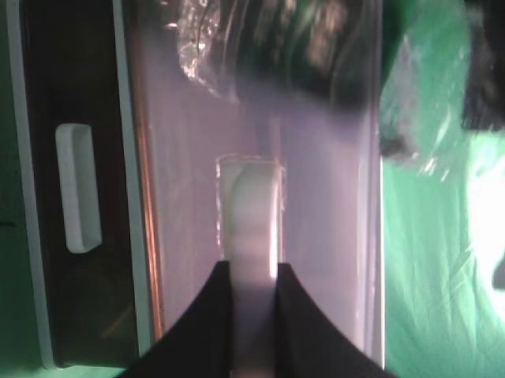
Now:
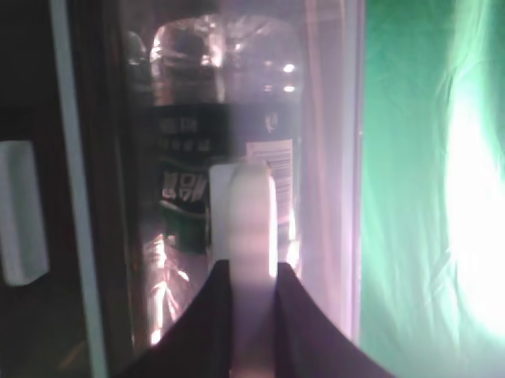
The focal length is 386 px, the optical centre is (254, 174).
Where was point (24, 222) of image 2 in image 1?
[84, 197]
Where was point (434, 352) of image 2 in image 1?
[451, 349]
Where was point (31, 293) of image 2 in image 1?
[84, 263]
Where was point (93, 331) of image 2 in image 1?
[140, 299]
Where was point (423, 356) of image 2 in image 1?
[440, 352]
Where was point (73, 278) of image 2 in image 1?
[124, 250]
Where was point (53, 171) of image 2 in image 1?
[110, 152]
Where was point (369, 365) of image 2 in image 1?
on the gripper
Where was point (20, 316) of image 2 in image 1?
[72, 284]
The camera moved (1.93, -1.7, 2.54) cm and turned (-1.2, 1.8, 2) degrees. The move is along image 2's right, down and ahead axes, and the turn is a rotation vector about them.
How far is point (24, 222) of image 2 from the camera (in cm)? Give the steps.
In image 1: (84, 197)
Lens distortion: small
Without the rotation = (84, 197) rotated by (1.2, -1.8, -2) degrees = (70, 195)
Parallax in x = 70 - 24 = 46 px
Pixels from centre = 70 - 254 = -184 px
Depth = (focal length × move right - pixels from centre × move ahead) / parallax = (386 × 1.93 - (-184) × 2.54) / 46 = (744.98 - (-467.36)) / 46 = 1212.34 / 46 = 26.4 cm
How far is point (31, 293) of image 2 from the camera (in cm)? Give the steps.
In image 1: (84, 263)
Lens distortion: small
Without the rotation = (84, 263) rotated by (1.2, -1.8, -2) degrees = (73, 262)
Parallax in x = 73 - 31 = 42 px
Pixels from centre = 73 - 254 = -181 px
Depth = (focal length × move right - pixels from centre × move ahead) / parallax = (386 × 1.93 - (-181) × 2.54) / 42 = (744.98 - (-459.74)) / 42 = 1204.72 / 42 = 28.7 cm
